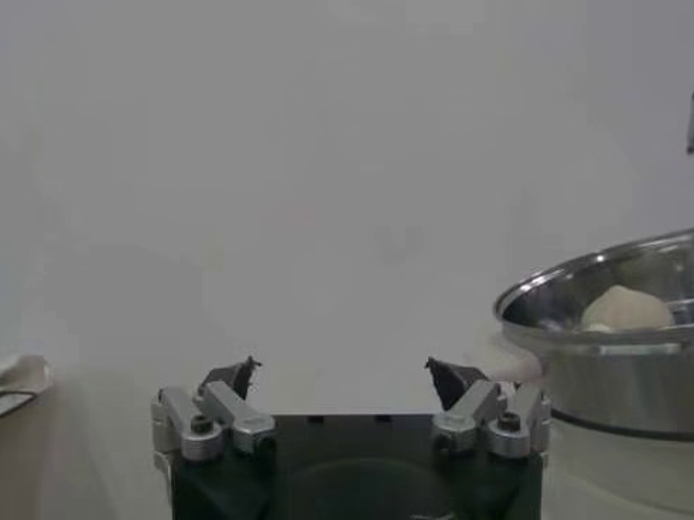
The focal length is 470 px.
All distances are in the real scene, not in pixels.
How far are pixel (78, 36) and pixel (177, 362) from each other?
Roughly 49.2 cm.
Would pixel (573, 386) be more than 20 cm from the camera in this shot?
Yes.
Along the viewing direction, how far away is pixel (188, 260)?
Maybe 66.4 cm.
